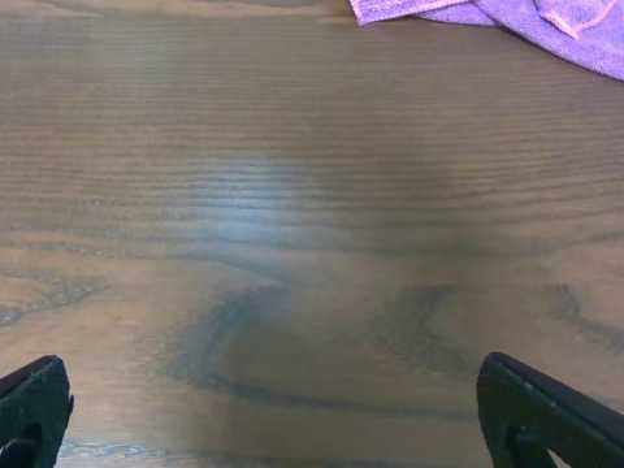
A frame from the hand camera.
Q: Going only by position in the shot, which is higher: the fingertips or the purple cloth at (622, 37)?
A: The purple cloth at (622, 37) is higher in the shot.
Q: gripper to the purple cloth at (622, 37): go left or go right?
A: Hmm, right.
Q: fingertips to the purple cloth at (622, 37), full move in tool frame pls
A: You'd move 22.1 cm right, 7.4 cm up and 21.8 cm forward.
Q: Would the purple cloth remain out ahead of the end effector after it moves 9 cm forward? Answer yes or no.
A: Yes.
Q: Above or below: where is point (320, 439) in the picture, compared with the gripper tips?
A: In the picture, point (320, 439) is below the gripper tips.
